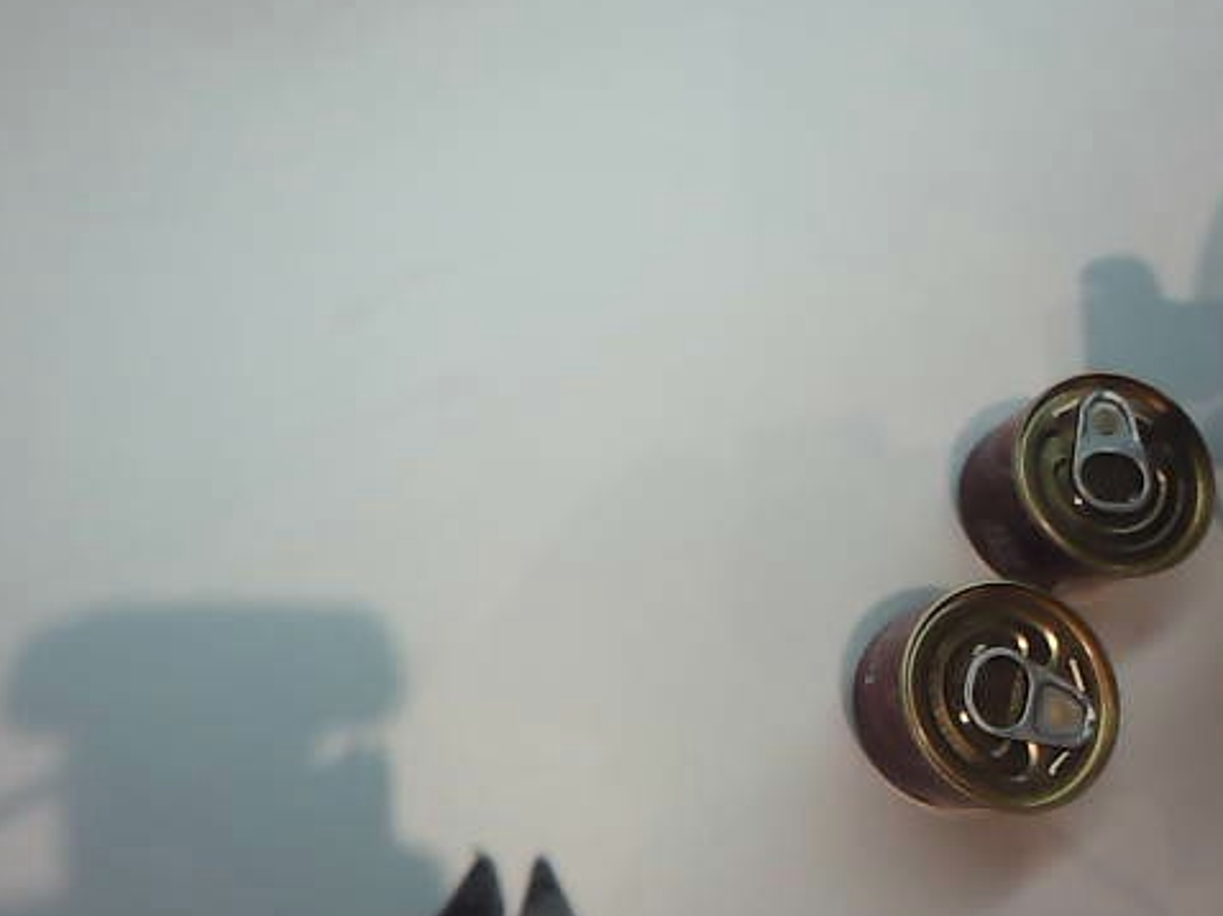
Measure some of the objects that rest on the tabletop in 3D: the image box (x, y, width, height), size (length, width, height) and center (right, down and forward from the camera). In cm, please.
1. small tin can: [852, 583, 266, 231]; [5.4, 5.1, 3.8]; [8.9, 6.1, 29.2] cm

